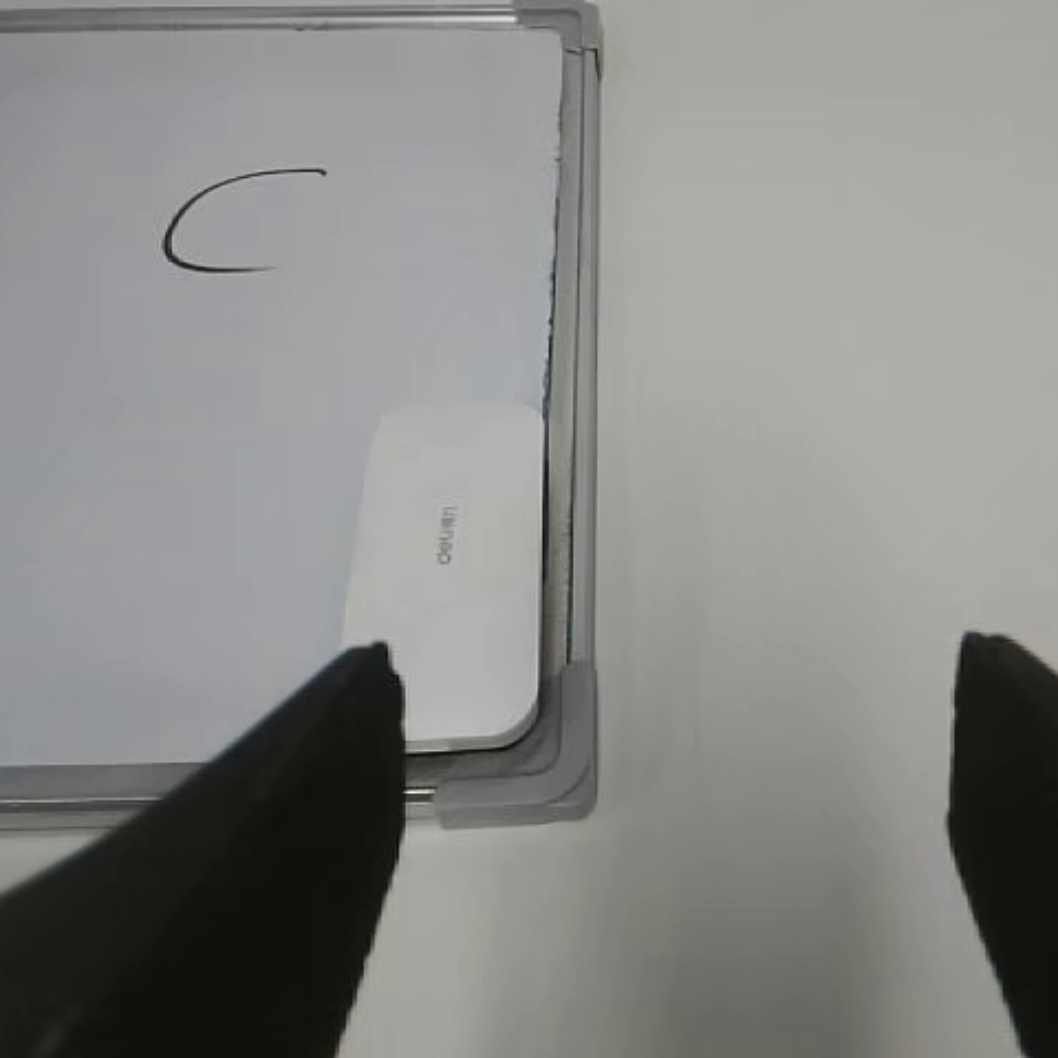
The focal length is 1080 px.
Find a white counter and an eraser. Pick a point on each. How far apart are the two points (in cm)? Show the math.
White counter: pixel (902, 395), depth ~ 43.6 cm
Eraser: pixel (448, 567), depth ~ 35.8 cm
Gap in the image plane ~ 17.8 cm
Depth gap = 43.6 - 35.8 = 7.8 cm
Straight-line distance = sqrt(gap in the image plane**2 + depth gap**2) = sqrt(17.8**2 + 7.8**2) = 19.4 cm
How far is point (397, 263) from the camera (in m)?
0.47
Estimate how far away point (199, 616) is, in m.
0.37
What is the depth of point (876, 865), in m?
0.32
